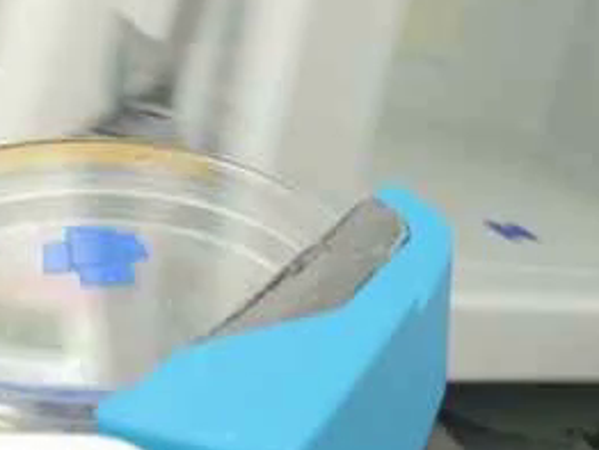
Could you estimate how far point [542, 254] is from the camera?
447 mm
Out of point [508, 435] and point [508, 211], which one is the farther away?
point [508, 211]
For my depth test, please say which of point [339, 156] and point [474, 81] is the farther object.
point [474, 81]
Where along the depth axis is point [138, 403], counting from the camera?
79 mm
